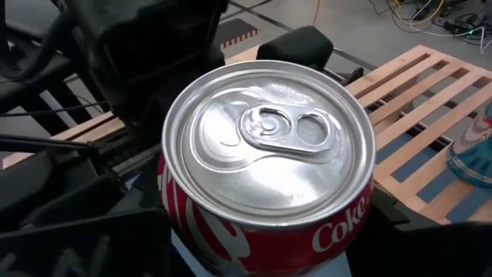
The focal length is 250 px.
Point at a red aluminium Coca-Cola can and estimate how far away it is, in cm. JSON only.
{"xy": [267, 162], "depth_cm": 6.8}
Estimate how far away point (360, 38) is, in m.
2.360
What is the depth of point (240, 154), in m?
0.068
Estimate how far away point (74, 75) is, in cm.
81.3
